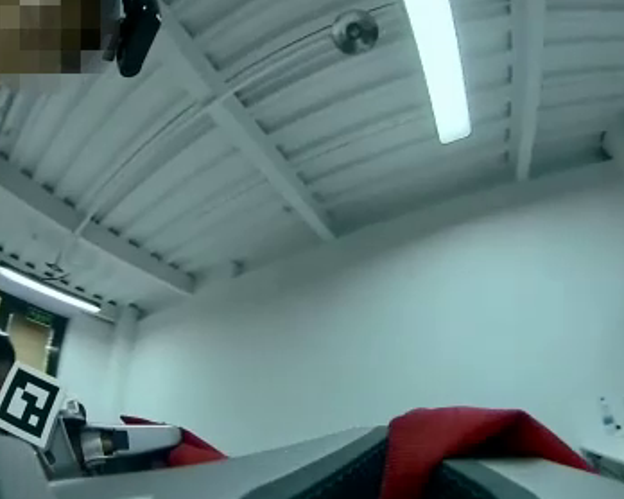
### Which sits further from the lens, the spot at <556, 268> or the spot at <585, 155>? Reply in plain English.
The spot at <585, 155> is more distant.

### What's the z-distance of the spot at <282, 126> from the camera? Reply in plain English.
Looks like 1.7 metres.

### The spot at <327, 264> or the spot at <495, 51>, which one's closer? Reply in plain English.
The spot at <495, 51> is closer.

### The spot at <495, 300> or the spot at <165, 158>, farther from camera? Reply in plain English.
I'd go with the spot at <165, 158>.

